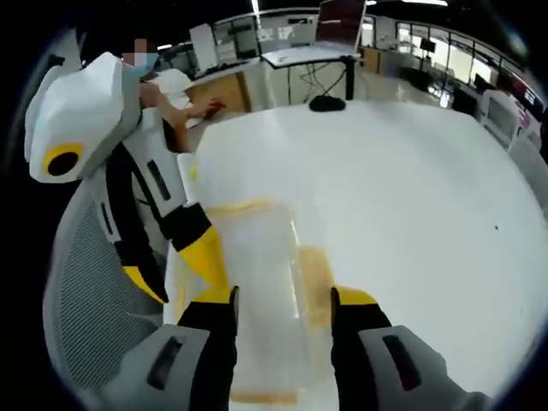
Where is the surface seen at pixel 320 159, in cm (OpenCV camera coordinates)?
(6.8, -8.5, 30.1)

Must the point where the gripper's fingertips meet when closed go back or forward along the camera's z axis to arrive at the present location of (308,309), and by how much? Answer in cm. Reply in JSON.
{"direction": "forward", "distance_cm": 4.2}

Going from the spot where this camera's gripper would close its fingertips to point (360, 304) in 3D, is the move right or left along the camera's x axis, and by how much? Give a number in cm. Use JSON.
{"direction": "right", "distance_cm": 3.0}

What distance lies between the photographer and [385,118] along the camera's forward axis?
1.223ft

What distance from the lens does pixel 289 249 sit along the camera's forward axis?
0.706 feet

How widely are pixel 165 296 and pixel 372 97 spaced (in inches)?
116.37

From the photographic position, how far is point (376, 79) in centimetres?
272.8

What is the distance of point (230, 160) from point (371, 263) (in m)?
0.302

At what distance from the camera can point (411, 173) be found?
10.04 inches

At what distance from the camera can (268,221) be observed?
9.59 inches

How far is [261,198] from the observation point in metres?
0.270

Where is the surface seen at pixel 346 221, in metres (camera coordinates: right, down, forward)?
(0.084, 0.016, 0.224)

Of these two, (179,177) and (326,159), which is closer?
(179,177)

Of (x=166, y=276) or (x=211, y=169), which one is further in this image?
(x=211, y=169)

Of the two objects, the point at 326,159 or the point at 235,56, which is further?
the point at 235,56

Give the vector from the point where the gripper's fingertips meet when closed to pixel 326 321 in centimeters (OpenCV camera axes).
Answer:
(3.6, 6.2, 3.1)

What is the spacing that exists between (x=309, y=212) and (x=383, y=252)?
4.32 inches

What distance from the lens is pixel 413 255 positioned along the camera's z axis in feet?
0.585

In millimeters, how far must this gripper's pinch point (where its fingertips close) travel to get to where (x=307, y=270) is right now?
73

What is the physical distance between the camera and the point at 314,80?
0.728 m

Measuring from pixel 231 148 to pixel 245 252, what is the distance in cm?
24.5

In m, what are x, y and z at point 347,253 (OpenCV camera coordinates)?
(0.077, 0.053, 0.199)

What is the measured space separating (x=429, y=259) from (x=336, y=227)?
13.7 centimetres

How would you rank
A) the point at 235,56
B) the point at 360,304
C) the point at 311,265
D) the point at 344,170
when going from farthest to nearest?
the point at 235,56 > the point at 344,170 > the point at 311,265 > the point at 360,304

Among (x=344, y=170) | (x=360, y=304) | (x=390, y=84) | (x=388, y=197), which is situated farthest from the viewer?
(x=390, y=84)

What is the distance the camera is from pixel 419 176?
0.812ft

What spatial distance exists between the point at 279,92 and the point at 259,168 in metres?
0.815
